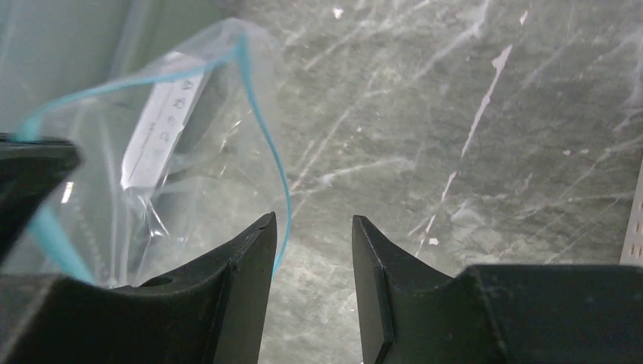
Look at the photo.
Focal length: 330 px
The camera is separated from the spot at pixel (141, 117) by 15 inches.
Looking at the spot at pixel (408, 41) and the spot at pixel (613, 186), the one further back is the spot at pixel (408, 41).
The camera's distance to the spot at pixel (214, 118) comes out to 17 inches.
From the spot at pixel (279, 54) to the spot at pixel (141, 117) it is 7 inches.
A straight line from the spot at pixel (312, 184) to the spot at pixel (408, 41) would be 7 inches long.
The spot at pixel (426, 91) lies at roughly 12 inches from the camera.
